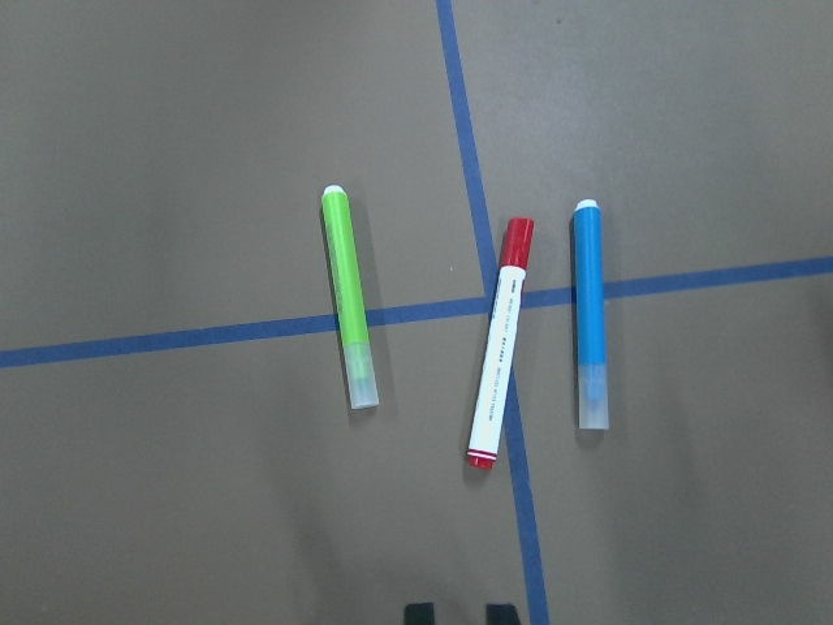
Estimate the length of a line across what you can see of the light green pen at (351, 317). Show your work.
Physical span ≈ 13.2 cm
Endpoints: (332, 185), (365, 406)
Span in the image = sqrt((365 - 332)^2 + (406 - 185)^2) = 223 px
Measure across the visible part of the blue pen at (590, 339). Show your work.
Physical span ≈ 13.4 cm
Endpoints: (586, 199), (594, 428)
Span in the image = sqrt((594 - 586)^2 + (428 - 199)^2) = 229 px
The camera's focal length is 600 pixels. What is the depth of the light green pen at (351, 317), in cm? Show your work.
Distance from the camera = focal length * physical span / span in the image = 600 * 13.2 / 223 = 35.5 cm
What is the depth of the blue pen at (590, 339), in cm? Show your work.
Distance from the camera = focal length * physical span / span in the image = 600 * 13.4 / 229 = 35.1 cm
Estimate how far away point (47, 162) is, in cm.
38.1
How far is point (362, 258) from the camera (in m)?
0.364
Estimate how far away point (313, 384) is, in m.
0.346
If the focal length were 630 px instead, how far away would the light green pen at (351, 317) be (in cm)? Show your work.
Distance from the camera = focal length * physical span / span in the image = 630 * 13.2 / 223 = 37.3 cm
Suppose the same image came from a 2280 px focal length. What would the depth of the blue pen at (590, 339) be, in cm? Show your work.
Distance from the camera = focal length * physical span / span in the image = 2280 * 13.4 / 229 = 133.4 cm
